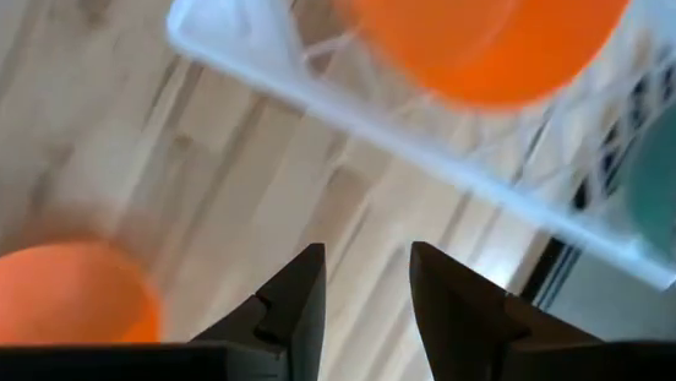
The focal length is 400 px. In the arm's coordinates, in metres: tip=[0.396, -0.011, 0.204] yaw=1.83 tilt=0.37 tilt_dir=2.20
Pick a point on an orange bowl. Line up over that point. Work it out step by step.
Orange bowl: at (64, 293)
Going straight down, the gripper lands at: (255, 156)
Offset right in the image ≈ -0.141 m
Offset up in the image ≈ -0.092 m
Image right, in the arm's axes = (cos(yaw), sin(yaw)) = (cos(1.83), sin(1.83)) = (-0.256, 0.967)
Image up, in the arm's axes = (-sin(yaw), cos(yaw)) = (-0.967, -0.256)
Move = offset right × image right + offset up × image up = -0.141 × (-0.256, 0.967) + (-0.092) × (-0.967, -0.256) = (0.125, -0.113) m
New position = tip + move = (0.396, -0.011) + (0.125, -0.113) = (0.521, -0.124) m
Length of the move = √(0.125² + (-0.113)²) = 0.169 m
Lined up to begin with (within 0.02 m)? 0.169 ≥ 0.02, so no
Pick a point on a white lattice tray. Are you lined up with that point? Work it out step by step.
White lattice tray: at (255, 23)
Going straight down, the gripper lands at: (255, 156)
Offset right in the image ≈ -0.018 m
Offset up in the image ≈ 0.071 m
Image right, in the arm's axes = (cos(yaw), sin(yaw)) = (cos(1.83), sin(1.83)) = (-0.256, 0.967)
Image up, in the arm's axes = (-sin(yaw), cos(yaw)) = (-0.967, -0.256)
Move = offset right × image right + offset up × image up = -0.018 × (-0.256, 0.967) + 0.071 × (-0.967, -0.256) = (-0.064, -0.036) m
New position = tip + move = (0.396, -0.011) + (-0.064, -0.036) = (0.332, -0.047) m
Length of the move = √((-0.064)² + (-0.036)²) = 0.073 m
Lined up (within 0.02 m)? 0.073 ≥ 0.02, so no
